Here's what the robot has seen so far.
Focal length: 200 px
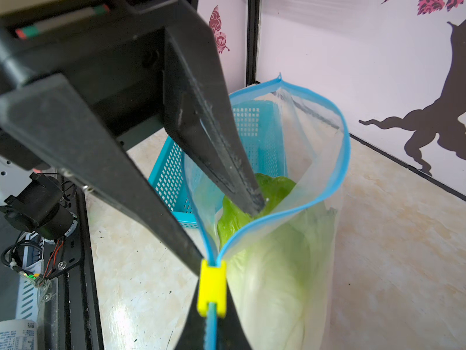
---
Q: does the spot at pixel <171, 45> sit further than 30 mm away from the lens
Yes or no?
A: Yes.
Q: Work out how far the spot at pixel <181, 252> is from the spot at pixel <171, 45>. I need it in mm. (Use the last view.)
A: Approx. 74 mm.
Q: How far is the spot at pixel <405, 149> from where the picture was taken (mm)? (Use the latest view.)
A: Approx. 540 mm.
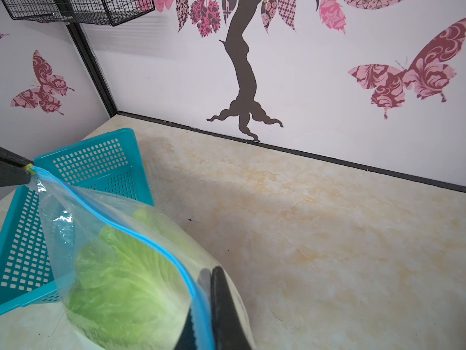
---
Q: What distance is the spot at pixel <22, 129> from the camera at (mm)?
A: Approx. 536 mm.
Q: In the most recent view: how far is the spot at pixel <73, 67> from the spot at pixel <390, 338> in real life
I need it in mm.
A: Approx. 1028 mm.
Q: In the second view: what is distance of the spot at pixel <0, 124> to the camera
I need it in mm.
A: Approx. 487 mm.
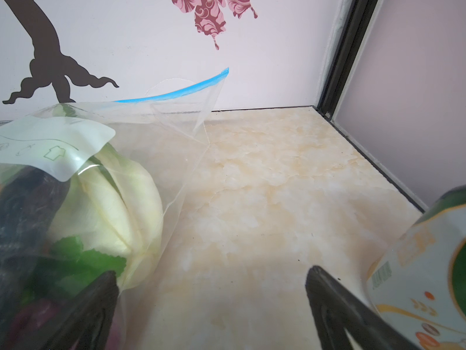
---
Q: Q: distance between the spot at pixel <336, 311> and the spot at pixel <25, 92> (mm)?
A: Approx. 610 mm.
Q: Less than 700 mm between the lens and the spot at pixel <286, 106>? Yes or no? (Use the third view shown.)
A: Yes.
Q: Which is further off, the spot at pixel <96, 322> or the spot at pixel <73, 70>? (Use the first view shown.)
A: The spot at pixel <96, 322>.
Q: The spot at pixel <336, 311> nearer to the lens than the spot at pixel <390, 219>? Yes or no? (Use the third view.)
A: Yes.
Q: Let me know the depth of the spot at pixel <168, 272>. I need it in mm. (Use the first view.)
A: Approx. 364 mm.
